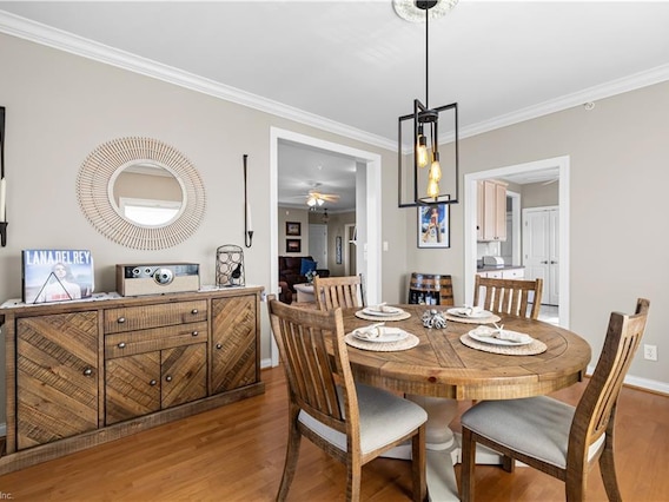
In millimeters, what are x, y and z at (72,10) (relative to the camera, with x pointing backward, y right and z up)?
(-2015, -1472, 1356)

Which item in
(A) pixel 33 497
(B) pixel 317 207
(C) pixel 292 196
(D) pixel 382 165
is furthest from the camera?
(B) pixel 317 207

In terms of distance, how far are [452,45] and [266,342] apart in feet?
9.12

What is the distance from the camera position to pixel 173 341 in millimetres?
2268

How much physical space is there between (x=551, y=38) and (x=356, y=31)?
4.07ft

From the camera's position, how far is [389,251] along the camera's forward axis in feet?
14.0

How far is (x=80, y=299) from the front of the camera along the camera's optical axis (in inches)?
79.6

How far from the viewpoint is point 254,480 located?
5.54 ft

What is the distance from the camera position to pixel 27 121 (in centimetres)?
218

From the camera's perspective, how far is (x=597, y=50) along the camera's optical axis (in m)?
2.25

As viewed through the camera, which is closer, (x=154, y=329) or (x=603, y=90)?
(x=154, y=329)

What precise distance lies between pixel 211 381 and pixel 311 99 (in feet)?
8.01

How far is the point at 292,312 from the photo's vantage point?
4.16ft

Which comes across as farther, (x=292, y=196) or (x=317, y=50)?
(x=292, y=196)

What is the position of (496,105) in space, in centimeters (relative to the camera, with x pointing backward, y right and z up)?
(-316, 151, 135)

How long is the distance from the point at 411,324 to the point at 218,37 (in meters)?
2.13

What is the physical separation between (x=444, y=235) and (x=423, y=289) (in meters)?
0.69

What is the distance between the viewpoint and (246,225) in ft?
10.1

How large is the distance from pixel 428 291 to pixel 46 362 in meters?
3.40

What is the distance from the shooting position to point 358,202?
15.2ft

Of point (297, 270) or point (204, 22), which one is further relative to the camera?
point (297, 270)

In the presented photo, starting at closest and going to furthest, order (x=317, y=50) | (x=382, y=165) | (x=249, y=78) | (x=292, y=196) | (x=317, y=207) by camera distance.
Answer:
(x=317, y=50) → (x=249, y=78) → (x=382, y=165) → (x=292, y=196) → (x=317, y=207)

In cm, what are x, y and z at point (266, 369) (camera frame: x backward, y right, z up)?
(-316, -61, -107)
